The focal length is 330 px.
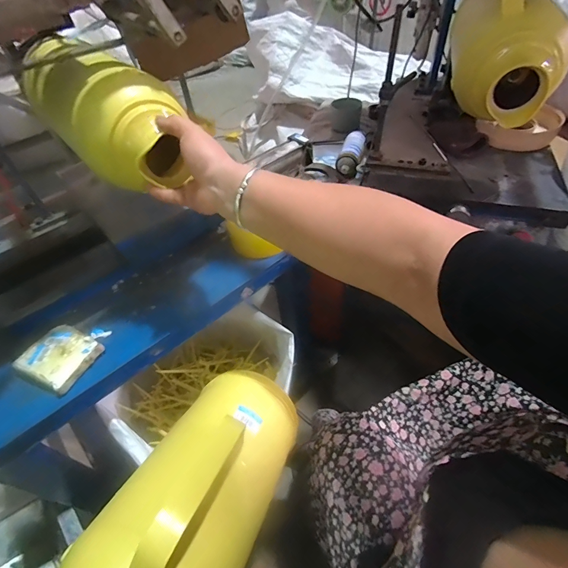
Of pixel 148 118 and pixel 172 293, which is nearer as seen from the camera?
pixel 148 118

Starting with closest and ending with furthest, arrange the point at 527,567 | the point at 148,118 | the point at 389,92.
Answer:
the point at 527,567, the point at 148,118, the point at 389,92

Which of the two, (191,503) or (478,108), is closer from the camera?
(191,503)

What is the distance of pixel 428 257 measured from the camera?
266mm

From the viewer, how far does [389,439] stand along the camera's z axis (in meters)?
0.473

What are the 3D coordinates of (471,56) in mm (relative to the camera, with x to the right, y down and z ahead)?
(271, -328, 482)

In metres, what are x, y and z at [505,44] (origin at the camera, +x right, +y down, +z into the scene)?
(0.295, -0.319, 0.444)

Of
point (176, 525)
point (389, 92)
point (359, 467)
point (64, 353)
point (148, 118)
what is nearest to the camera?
point (176, 525)

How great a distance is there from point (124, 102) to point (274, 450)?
17.80 inches

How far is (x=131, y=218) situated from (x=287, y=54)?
117.2cm

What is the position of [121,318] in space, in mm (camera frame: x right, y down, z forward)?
(-279, 59, 575)

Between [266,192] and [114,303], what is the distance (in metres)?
0.401

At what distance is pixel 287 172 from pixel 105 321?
52.6 centimetres

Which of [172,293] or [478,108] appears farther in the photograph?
[172,293]

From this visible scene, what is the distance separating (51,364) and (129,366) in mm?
107

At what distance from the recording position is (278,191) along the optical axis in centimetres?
32.9

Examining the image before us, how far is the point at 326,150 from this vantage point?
3.443 feet

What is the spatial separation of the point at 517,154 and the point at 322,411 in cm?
64.0

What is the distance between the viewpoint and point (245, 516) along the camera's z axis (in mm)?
333

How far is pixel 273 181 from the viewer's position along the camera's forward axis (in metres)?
0.333

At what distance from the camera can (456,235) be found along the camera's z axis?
25.9 cm

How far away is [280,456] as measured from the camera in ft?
1.327

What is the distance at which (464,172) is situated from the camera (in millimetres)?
643
